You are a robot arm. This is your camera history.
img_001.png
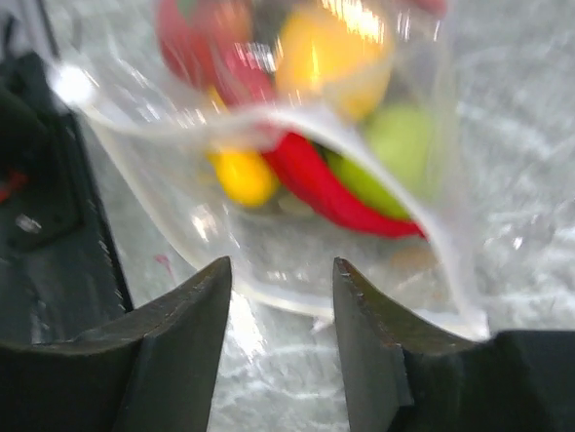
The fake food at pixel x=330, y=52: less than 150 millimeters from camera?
No.
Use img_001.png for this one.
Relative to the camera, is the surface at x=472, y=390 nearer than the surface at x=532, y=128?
Yes.
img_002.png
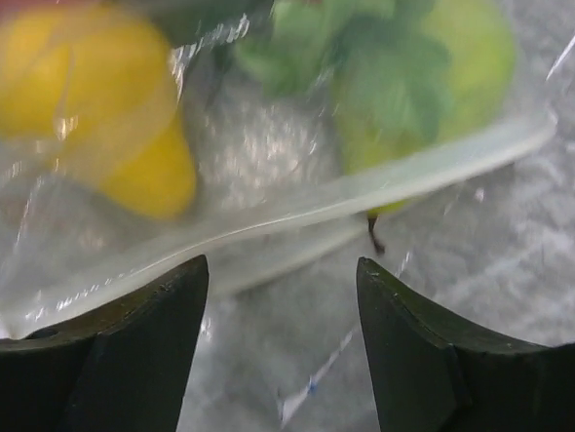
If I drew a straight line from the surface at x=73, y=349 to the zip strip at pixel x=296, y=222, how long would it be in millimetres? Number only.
132
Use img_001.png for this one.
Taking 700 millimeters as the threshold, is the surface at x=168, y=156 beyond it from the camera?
No.
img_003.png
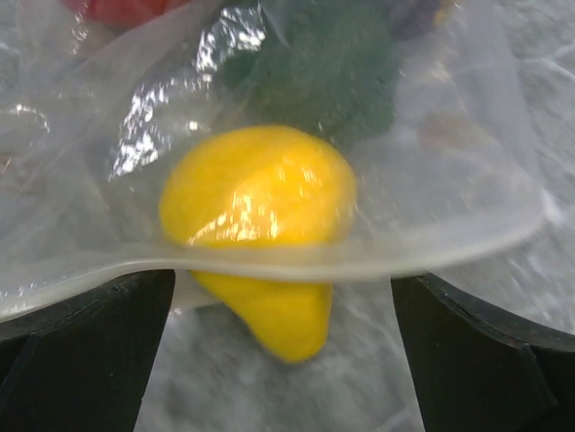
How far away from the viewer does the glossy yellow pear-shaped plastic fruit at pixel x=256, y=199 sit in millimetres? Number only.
124
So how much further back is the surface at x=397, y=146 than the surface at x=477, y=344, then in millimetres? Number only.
116
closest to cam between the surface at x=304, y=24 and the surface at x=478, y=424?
surface at x=478, y=424
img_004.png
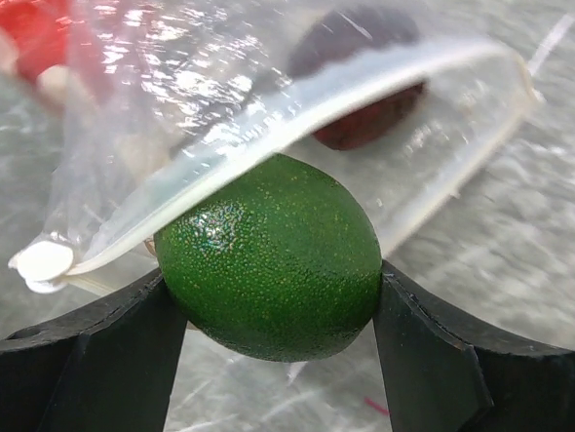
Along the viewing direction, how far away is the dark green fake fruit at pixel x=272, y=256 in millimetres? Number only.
104
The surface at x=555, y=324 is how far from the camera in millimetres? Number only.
207
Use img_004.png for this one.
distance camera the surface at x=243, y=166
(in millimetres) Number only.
108
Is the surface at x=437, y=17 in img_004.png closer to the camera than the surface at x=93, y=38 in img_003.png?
No.
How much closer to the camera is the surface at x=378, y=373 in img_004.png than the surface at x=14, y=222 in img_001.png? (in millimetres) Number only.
92
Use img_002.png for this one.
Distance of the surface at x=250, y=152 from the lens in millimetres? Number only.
195
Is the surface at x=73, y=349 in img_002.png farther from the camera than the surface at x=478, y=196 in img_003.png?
No.
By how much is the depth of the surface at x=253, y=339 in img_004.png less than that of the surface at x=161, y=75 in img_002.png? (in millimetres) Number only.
40
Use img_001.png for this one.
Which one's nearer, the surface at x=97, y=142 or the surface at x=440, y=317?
surface at x=440, y=317
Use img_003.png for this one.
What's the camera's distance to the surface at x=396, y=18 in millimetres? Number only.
203
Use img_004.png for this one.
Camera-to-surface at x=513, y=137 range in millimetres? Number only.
226
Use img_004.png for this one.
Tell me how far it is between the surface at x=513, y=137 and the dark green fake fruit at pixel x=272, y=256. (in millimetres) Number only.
194
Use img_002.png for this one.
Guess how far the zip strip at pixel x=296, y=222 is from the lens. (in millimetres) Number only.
188
